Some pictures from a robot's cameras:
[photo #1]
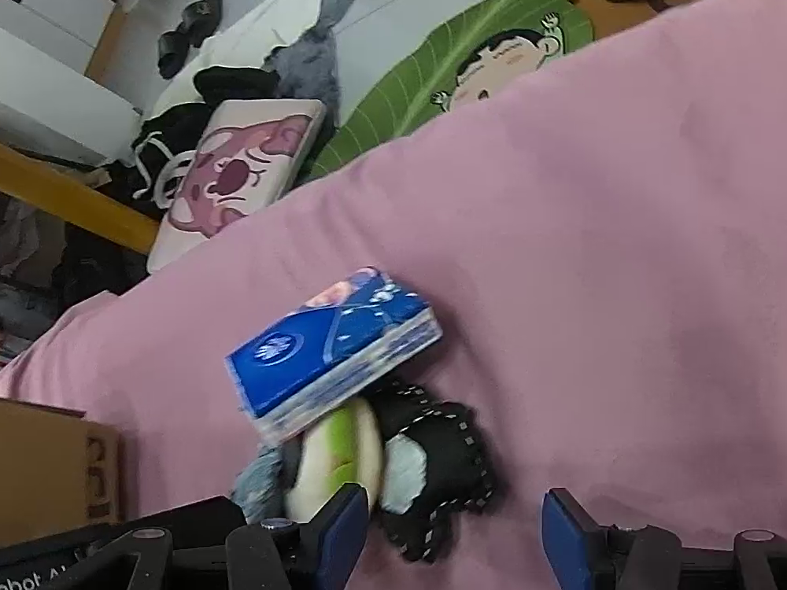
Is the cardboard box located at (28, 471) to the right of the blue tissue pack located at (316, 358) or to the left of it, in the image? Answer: left
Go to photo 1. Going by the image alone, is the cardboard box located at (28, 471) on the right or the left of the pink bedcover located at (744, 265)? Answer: left
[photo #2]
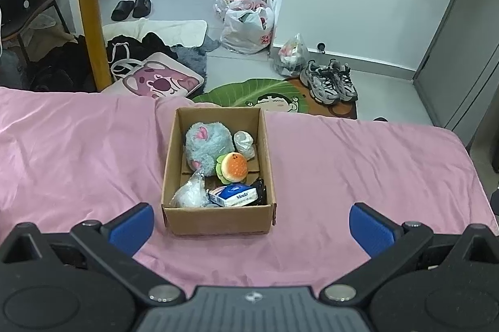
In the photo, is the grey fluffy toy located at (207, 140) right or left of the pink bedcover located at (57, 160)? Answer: right
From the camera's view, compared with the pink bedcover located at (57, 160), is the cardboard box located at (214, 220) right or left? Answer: right
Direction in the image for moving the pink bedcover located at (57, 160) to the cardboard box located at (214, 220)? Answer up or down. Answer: down
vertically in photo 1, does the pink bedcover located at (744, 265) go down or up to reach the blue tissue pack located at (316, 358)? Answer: down
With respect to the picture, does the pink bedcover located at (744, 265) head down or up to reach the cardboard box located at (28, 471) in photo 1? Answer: down
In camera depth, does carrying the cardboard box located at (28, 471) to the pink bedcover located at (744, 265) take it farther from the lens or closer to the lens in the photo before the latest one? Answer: closer
